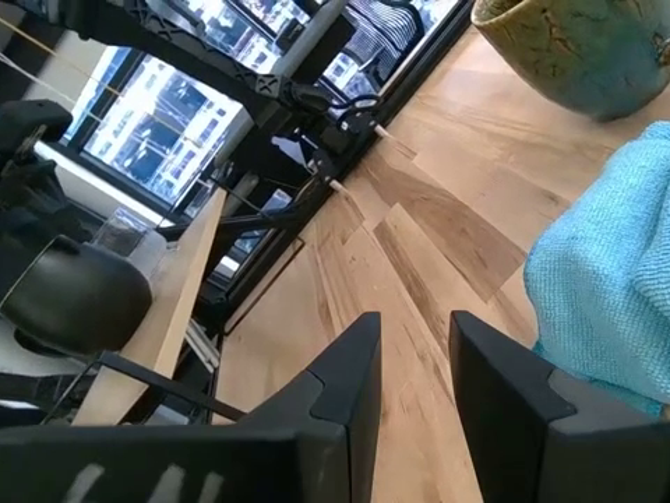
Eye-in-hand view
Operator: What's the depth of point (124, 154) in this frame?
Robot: The camera is 11.3ft from point (124, 154).
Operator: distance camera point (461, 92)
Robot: Approximately 1.8ft.
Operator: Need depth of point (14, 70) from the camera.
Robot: Roughly 10.0ft from the viewpoint.
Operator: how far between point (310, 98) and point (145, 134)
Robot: I'd say 10.2ft.
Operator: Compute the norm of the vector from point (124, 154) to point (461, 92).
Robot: That's roughly 11.1ft.
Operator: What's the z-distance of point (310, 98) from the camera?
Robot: That's 2.2ft.
